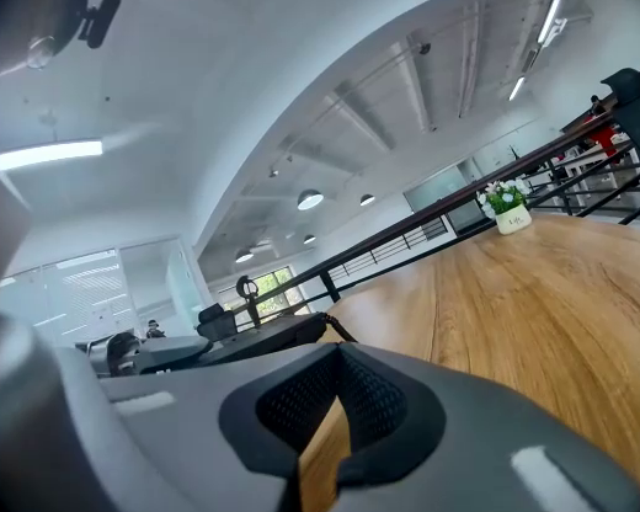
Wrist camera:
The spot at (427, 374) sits 0.062 m from the camera.
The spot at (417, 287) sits 0.538 m from the camera.
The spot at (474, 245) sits 0.572 m from the camera.
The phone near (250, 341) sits 0.203 m from the camera.
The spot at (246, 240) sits 4.667 m from the camera.
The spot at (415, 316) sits 0.383 m from the camera.
